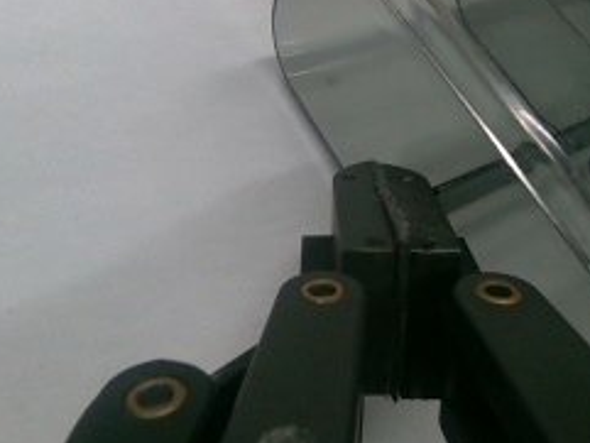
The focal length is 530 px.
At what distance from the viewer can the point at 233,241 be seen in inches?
4.38

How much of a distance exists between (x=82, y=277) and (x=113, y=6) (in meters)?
0.072

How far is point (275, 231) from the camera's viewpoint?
0.374 feet

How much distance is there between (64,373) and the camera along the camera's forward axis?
0.094 meters

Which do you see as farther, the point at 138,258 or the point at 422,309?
the point at 138,258

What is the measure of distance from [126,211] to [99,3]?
0.193 ft

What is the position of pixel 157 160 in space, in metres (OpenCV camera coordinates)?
(-0.029, -0.013, 0.116)

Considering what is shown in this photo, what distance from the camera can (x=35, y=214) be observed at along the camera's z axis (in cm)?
10.5

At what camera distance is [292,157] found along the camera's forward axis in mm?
123

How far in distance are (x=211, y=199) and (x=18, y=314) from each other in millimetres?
42

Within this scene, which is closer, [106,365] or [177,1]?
[106,365]

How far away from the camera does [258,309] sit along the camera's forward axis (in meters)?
0.106

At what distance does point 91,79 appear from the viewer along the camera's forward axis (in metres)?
0.122

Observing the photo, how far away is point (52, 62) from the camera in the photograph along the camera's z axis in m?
0.122

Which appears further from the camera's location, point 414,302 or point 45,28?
point 45,28

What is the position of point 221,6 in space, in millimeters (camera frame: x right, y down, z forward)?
(-19, -57, 140)

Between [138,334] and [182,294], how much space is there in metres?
0.011

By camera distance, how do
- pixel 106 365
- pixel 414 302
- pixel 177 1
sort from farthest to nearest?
pixel 177 1, pixel 106 365, pixel 414 302

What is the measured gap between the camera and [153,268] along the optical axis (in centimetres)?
10.5

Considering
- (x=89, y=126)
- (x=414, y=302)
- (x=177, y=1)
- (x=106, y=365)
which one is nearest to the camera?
(x=414, y=302)

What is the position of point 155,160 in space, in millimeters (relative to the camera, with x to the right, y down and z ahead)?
(-30, -13, 116)

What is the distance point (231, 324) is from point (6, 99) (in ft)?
0.225

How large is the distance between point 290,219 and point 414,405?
0.148 feet
